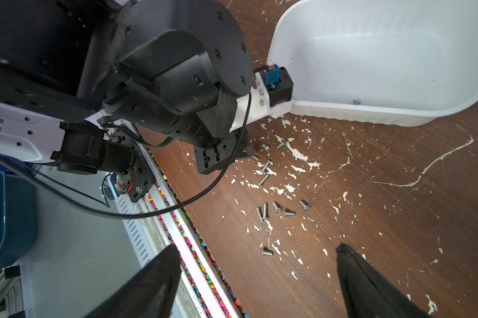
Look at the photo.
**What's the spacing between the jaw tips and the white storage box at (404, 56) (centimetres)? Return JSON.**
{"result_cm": 33.1}

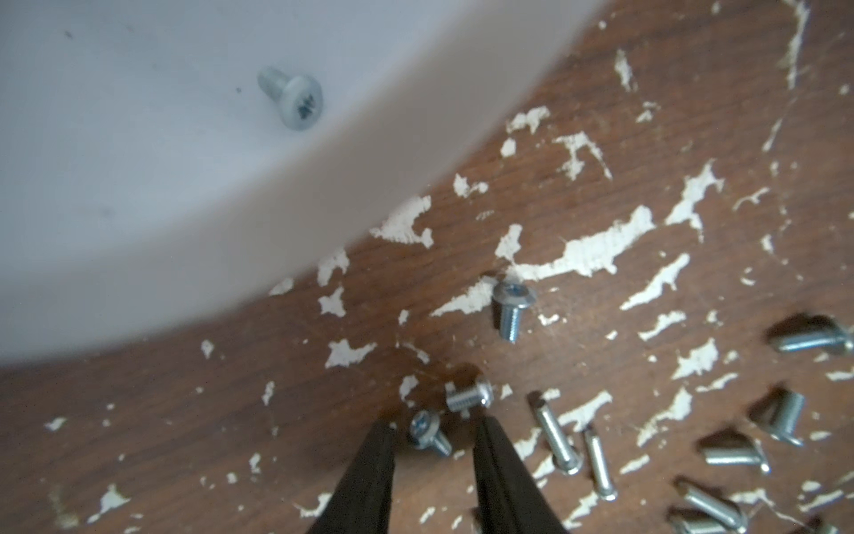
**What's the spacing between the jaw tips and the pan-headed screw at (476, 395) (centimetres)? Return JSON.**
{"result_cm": 2.0}

